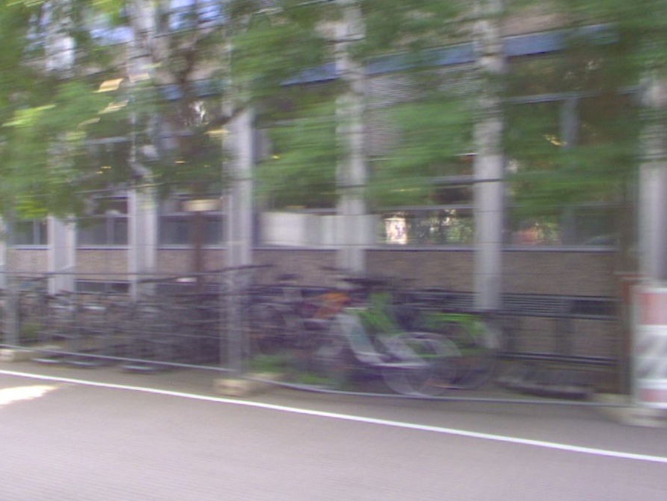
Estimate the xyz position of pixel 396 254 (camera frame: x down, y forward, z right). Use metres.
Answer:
(0.09, 14.88, 1.22)

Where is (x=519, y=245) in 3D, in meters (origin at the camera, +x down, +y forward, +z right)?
(-0.10, 14.03, 3.36)

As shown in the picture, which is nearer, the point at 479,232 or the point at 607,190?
the point at 607,190

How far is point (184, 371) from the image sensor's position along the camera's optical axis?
8.14 meters

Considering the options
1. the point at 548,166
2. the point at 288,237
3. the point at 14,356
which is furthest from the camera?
the point at 14,356

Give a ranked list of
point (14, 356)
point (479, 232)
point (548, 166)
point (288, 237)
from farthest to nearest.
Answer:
1. point (479, 232)
2. point (14, 356)
3. point (288, 237)
4. point (548, 166)

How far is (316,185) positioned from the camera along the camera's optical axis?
4.86 metres

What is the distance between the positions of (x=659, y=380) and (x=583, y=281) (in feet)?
21.2

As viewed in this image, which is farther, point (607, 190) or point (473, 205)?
point (473, 205)

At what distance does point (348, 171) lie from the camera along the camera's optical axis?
493 cm

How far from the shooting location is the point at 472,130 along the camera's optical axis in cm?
545

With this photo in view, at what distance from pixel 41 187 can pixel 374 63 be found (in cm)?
307

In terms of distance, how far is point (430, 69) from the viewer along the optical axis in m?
5.21

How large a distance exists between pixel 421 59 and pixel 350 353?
10.9 ft

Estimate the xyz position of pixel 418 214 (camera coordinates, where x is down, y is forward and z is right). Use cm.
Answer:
(-22, 465, 51)

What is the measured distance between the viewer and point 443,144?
4800mm

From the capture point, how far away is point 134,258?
16.9m

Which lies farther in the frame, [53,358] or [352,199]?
[53,358]

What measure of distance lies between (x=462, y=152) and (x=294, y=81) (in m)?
1.68

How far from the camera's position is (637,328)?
7797 millimetres

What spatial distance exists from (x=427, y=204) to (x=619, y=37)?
164 centimetres

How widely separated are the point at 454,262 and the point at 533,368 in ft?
18.9

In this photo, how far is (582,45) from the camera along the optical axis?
5.42 m
